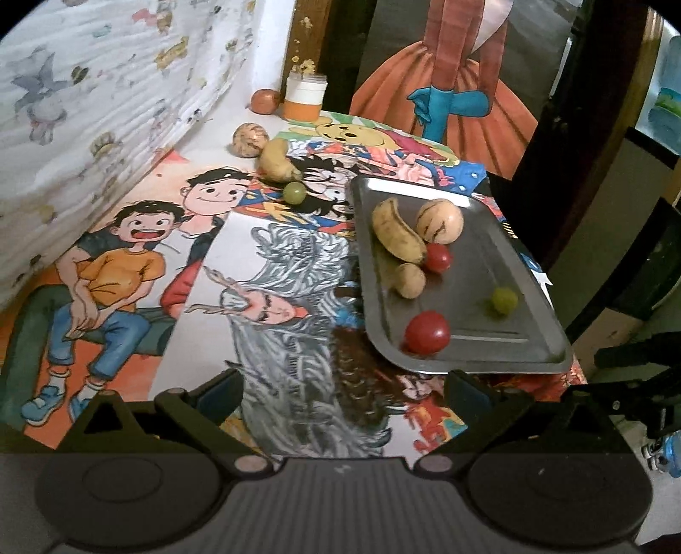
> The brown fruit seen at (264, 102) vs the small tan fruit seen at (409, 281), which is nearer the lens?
The small tan fruit
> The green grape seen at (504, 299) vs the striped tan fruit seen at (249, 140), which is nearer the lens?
The green grape
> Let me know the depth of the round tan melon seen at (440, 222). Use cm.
31.2 cm
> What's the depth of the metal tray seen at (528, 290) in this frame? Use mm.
306 mm
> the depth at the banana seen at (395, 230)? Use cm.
29.3 cm
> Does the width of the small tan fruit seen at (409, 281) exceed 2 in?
No
